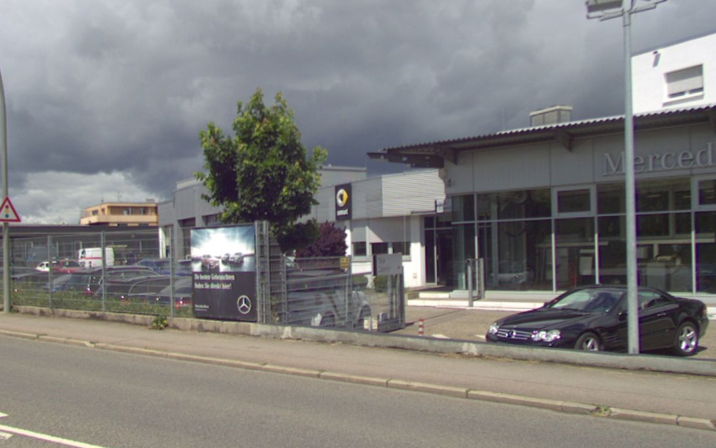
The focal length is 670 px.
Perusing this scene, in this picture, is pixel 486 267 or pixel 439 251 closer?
pixel 486 267

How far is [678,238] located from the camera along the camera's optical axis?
25.0 meters

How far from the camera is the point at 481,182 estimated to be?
23.1m

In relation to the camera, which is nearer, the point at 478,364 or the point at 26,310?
the point at 478,364

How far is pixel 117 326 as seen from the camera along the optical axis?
14.3 m

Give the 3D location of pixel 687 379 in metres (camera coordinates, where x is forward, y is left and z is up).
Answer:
(8.47, -3.72, -1.75)

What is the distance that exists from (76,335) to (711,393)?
1075cm

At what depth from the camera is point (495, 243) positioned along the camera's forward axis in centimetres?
2698

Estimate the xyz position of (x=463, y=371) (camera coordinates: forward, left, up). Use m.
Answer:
(9.12, -1.34, -1.87)

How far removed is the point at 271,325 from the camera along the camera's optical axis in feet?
40.3

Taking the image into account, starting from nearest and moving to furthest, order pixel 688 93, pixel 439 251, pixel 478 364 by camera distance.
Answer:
1. pixel 478 364
2. pixel 439 251
3. pixel 688 93

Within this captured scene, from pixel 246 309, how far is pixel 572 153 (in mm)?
12921

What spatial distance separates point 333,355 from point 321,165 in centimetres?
601

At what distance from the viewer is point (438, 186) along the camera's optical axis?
28.4 m

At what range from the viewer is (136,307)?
48.9ft

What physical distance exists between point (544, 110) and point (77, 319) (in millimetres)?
19118

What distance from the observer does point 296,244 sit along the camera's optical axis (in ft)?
51.6

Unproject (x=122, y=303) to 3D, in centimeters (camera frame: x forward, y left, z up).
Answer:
(1564, 568, -185)

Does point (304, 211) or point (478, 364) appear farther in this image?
point (304, 211)

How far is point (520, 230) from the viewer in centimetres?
2965

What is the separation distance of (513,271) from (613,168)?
8.42m

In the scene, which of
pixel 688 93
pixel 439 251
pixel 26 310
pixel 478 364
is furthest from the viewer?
pixel 688 93

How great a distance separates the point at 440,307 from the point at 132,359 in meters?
13.7
